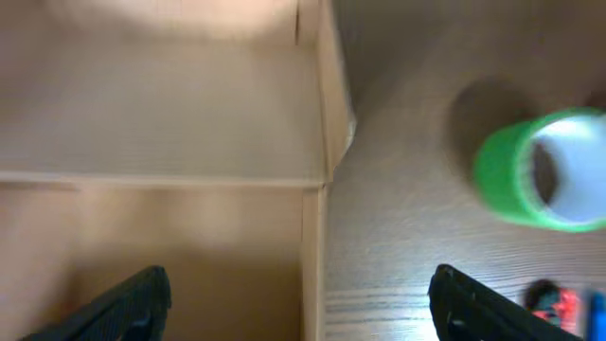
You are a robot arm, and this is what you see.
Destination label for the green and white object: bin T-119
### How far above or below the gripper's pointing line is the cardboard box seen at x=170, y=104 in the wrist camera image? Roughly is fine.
26 millimeters up

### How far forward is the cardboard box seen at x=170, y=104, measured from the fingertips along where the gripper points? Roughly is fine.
118 millimeters

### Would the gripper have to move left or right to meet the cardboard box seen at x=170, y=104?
left

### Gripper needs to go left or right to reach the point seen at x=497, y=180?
right

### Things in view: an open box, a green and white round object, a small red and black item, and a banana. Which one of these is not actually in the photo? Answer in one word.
Banana

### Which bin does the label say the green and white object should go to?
The label says it should go to bin T-119.

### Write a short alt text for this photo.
A blurry close view of an open cardboard box on a brown surface, with a green and white cup-like object beside it and dark gripper tips at the bottom.

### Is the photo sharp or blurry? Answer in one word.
Blurry

